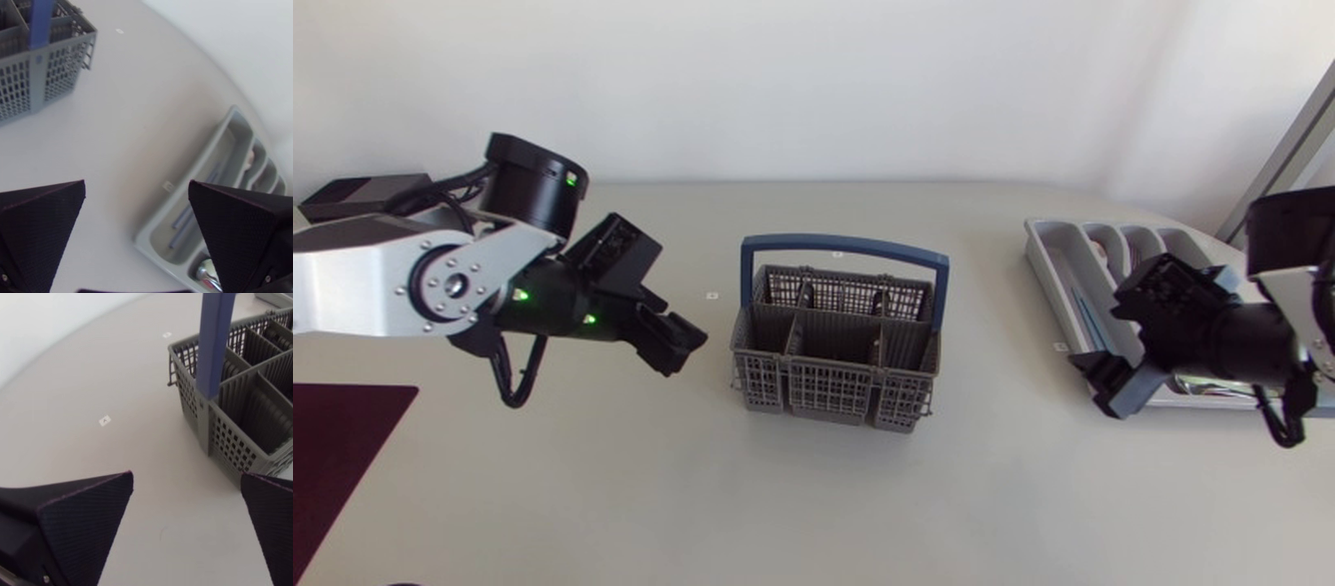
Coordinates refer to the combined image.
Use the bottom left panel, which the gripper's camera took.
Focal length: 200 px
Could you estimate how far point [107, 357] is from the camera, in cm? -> 40.3 centimeters.
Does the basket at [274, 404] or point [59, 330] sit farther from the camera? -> Point [59, 330].
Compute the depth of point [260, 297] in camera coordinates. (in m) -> 0.407 meters.
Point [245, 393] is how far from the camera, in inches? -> 7.3 inches.
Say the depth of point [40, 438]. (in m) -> 0.343 meters.
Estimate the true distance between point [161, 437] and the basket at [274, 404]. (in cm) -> 15.8 centimeters.
